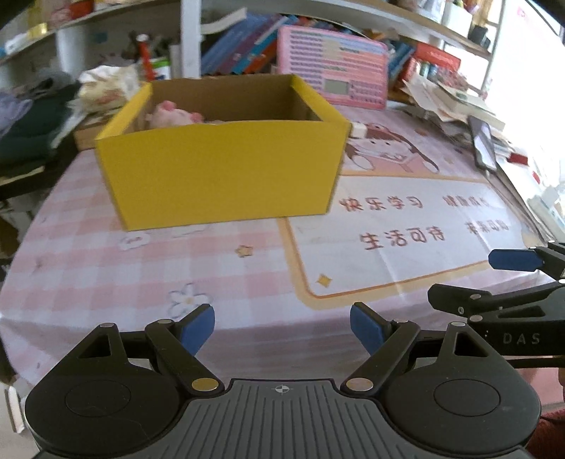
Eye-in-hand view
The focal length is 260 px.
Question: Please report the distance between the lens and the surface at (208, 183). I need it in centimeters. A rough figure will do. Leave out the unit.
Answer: 25

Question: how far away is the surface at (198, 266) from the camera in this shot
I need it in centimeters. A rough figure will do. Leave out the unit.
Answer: 25

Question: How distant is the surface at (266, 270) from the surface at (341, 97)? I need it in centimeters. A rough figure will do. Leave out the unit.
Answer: 58

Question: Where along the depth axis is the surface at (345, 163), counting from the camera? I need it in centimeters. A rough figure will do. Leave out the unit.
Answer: 41

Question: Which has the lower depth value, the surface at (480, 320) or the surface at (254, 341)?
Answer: surface at (480, 320)

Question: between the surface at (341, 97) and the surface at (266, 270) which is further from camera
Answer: surface at (341, 97)

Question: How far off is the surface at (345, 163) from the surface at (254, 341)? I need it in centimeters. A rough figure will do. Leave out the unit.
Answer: 31

